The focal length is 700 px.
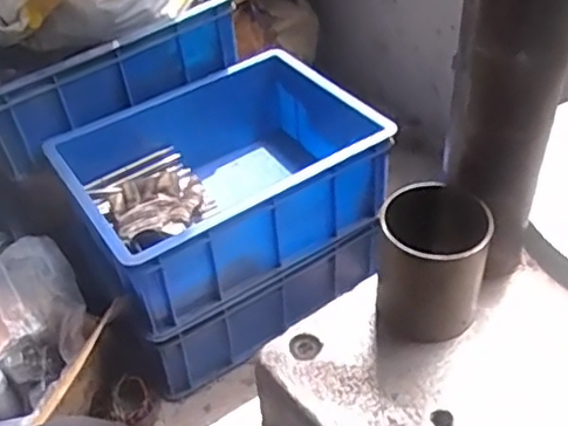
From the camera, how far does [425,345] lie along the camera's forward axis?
0.479 m

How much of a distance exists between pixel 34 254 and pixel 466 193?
0.683 m

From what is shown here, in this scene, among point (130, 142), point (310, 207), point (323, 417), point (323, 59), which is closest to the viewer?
point (323, 417)

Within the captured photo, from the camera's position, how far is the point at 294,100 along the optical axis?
1070 millimetres

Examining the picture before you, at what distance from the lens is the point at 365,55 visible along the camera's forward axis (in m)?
1.397

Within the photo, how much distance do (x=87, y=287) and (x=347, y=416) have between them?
735 millimetres

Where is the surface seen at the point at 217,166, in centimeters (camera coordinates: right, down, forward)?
(-10.5, -7.3, 110.0)

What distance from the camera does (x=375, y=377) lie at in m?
0.467

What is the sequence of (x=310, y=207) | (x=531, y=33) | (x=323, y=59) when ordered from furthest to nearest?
(x=323, y=59) → (x=310, y=207) → (x=531, y=33)

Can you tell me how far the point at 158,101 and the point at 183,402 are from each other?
430mm

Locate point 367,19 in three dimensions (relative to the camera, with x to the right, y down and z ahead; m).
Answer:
(0.161, -0.377, 1.368)

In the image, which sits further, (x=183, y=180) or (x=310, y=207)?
(x=183, y=180)

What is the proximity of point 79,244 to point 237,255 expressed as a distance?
1.047ft

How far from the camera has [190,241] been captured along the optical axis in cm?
81.0

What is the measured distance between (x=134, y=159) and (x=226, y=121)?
154 millimetres

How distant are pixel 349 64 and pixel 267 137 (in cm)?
40.6

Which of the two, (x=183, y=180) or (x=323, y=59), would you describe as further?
(x=323, y=59)

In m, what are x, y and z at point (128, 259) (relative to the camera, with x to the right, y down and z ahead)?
(-0.174, 0.052, 0.781)

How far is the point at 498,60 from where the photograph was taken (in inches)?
16.23

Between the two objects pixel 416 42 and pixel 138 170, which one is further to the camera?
pixel 416 42

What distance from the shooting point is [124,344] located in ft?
3.033

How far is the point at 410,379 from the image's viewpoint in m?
0.463

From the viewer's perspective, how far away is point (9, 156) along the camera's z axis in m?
0.961
